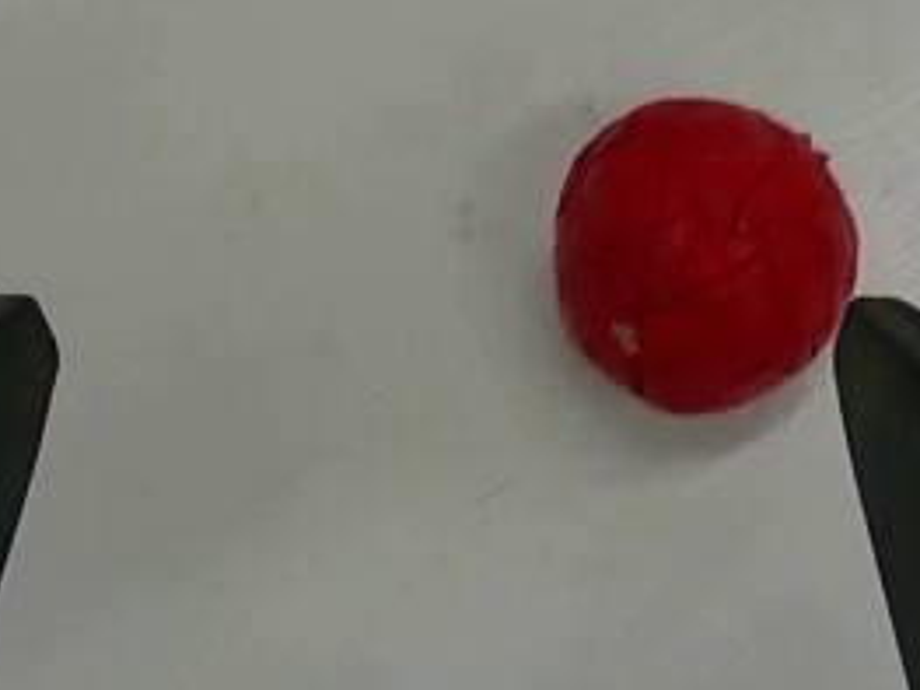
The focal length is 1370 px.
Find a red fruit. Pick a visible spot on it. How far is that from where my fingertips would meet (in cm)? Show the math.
Where the fingertips would meet: pixel (434, 333), depth ≈ 14.9 cm
Red fruit: pixel (708, 246), depth ≈ 27.7 cm
Forward = object depth - fingertip depth = 27.7 - 14.9 = 12.8 cm
Right of the fingertips ≈ 5.2 cm
Down from the fingertips ≈ -0.3 cm
Straight-line distance = √(forward² + right² + down²) = √(12.8² + 5.2² + (-0.3)²) = 13.8 cm
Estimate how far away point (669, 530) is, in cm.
32.6
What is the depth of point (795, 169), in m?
0.289
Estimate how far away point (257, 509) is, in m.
0.347
